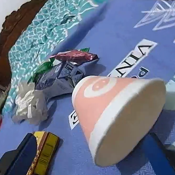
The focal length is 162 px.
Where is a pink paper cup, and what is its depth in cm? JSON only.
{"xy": [116, 115], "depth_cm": 10.1}
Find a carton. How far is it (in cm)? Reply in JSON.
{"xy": [43, 162], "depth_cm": 20.9}
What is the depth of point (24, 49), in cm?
173.1
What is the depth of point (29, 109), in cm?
28.8
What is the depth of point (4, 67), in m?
2.079
